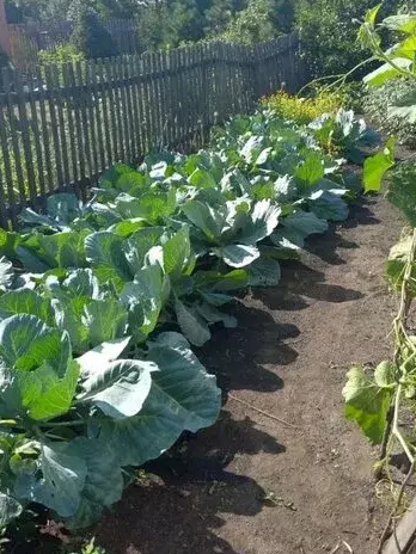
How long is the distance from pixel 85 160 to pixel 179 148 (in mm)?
2278

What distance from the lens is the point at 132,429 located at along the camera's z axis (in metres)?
2.71

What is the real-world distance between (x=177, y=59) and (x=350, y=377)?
24.3 feet

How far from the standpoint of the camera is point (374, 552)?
7.88 ft

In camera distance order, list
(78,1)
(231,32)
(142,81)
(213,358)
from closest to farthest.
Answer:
1. (213,358)
2. (142,81)
3. (231,32)
4. (78,1)

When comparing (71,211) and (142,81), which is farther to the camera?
(142,81)

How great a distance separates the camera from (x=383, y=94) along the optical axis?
9037mm

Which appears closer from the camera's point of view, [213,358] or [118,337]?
[118,337]

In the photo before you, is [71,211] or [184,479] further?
[71,211]

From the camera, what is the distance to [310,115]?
10.2 m

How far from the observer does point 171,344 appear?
10.6ft

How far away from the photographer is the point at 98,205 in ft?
15.2

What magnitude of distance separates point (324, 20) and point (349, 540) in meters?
13.7

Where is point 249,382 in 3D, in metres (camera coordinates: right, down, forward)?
(0.21, 0.54, 3.59)

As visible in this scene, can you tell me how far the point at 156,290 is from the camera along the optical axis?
10.4ft

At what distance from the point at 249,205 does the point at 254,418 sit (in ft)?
5.95

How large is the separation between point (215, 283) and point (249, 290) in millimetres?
489

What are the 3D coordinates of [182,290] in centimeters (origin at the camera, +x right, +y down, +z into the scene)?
(-14, 8, 398)

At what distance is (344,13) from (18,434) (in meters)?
14.1

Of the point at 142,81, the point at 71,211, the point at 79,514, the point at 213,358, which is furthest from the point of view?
the point at 142,81

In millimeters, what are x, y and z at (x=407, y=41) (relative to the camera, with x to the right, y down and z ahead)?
(903, -1072, 3034)

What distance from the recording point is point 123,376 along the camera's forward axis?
259 centimetres

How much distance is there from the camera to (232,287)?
4289 mm
